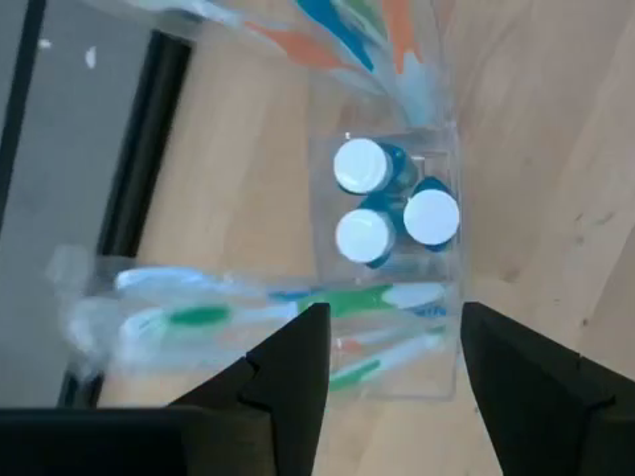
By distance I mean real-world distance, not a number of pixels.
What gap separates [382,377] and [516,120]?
0.587 ft

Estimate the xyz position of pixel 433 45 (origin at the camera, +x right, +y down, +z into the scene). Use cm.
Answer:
(6.8, -11.4, 24.8)

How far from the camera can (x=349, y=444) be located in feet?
0.955

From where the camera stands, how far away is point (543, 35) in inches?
9.02

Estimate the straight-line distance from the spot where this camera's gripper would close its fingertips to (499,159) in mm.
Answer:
174

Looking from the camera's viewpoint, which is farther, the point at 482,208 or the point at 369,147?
the point at 482,208

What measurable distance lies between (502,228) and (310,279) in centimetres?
12.6

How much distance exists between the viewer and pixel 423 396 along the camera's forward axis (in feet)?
0.892

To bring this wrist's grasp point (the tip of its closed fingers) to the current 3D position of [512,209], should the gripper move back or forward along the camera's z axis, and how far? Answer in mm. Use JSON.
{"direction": "forward", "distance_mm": 135}

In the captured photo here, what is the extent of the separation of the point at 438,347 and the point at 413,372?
25 mm

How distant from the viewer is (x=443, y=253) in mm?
255

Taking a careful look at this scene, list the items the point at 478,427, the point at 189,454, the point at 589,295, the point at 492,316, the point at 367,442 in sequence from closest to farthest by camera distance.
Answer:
the point at 189,454, the point at 492,316, the point at 589,295, the point at 478,427, the point at 367,442

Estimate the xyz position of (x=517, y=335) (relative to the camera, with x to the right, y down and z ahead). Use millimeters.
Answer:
(40, 19, 81)

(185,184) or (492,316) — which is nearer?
(492,316)

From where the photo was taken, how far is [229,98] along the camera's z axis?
0.290m

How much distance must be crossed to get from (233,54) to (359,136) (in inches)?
3.96

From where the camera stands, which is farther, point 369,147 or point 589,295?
point 589,295

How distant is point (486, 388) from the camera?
8.7cm

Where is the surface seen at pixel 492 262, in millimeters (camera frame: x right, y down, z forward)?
(106, 15, 250)

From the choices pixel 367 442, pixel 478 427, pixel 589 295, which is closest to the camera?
pixel 589 295

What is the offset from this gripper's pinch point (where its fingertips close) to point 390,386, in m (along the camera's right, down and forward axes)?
(0.029, 0.078, 0.169)

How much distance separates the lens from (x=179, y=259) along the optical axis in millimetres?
316

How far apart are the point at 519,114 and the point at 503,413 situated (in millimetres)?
206

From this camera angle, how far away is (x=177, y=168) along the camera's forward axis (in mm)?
308

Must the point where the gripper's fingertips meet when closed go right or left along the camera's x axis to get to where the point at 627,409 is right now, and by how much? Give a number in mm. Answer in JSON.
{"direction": "right", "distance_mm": 22}

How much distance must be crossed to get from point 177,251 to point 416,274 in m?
0.170

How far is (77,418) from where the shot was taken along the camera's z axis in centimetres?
3.7
